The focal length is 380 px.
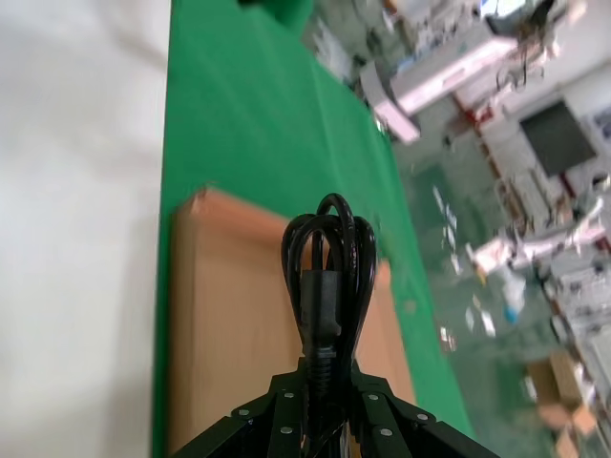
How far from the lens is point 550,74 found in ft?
17.95

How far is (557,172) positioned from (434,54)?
417.2 cm

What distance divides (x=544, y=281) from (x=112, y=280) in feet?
22.29

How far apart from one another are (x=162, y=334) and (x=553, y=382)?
4209mm

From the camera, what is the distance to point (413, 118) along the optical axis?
313.6 cm

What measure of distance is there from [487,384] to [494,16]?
9.000ft

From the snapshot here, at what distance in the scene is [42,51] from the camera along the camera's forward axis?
293mm

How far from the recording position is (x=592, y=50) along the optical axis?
5132 mm

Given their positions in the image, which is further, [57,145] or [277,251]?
[277,251]

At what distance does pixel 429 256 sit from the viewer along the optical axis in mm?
3036

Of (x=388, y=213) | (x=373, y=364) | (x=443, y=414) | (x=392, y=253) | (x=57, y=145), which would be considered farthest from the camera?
(x=388, y=213)

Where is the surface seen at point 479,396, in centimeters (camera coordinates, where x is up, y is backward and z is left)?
(-119.0, -267.4, -124.2)

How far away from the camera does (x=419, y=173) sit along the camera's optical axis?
12.257 feet

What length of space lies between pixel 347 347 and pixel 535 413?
428.6 centimetres

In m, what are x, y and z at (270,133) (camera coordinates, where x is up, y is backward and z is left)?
(0.138, -0.523, 0.051)

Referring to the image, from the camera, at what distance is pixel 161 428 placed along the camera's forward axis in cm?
25.4

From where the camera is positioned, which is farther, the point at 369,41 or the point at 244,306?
the point at 369,41

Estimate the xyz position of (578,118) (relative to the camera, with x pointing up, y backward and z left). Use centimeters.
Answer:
(172.5, -564.8, -413.2)

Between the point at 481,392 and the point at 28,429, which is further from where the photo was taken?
the point at 481,392

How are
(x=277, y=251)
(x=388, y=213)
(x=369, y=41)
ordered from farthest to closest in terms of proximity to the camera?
(x=369, y=41)
(x=388, y=213)
(x=277, y=251)

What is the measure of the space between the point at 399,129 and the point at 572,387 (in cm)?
280.5

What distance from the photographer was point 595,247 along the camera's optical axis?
5.56 m

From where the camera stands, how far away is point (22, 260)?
22.8 centimetres
